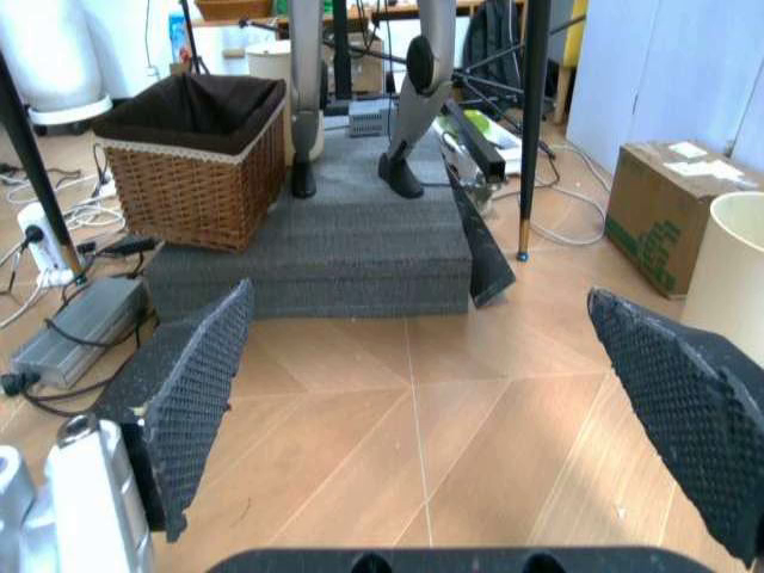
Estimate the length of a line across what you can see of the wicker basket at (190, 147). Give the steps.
Actual size ≈ 46.1 cm
Edge pixels: (190, 75), (190, 245)
Apparent size = 245 − 75 = 170 px
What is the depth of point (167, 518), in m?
0.076
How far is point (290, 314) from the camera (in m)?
0.926
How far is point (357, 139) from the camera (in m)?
1.473
